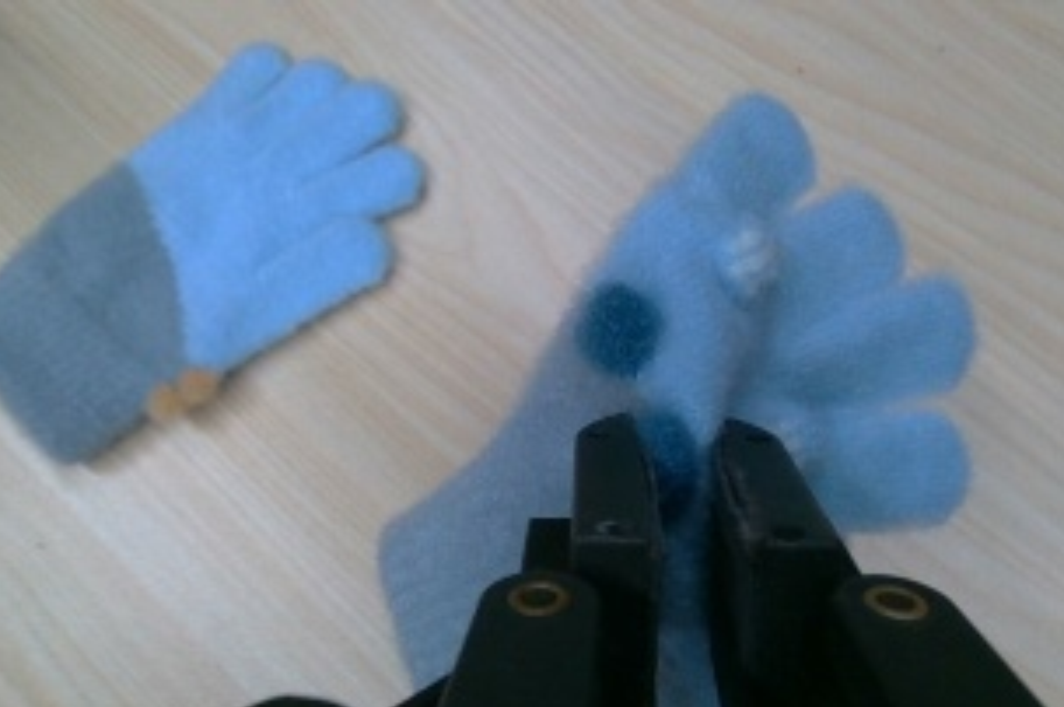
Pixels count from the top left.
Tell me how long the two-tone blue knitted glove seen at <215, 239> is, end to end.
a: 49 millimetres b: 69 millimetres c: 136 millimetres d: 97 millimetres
c
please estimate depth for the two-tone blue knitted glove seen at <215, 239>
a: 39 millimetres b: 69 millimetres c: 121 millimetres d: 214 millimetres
d
